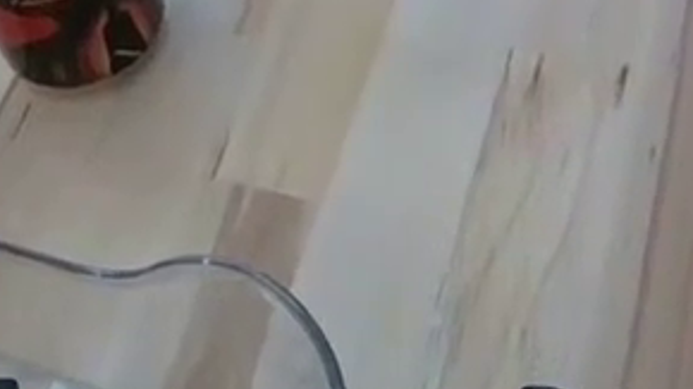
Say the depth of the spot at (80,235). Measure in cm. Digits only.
25.4
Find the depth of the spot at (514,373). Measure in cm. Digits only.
23.0
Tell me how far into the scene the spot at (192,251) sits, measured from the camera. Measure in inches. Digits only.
9.9
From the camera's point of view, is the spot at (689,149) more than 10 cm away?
Yep.
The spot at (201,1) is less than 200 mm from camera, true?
Nope.
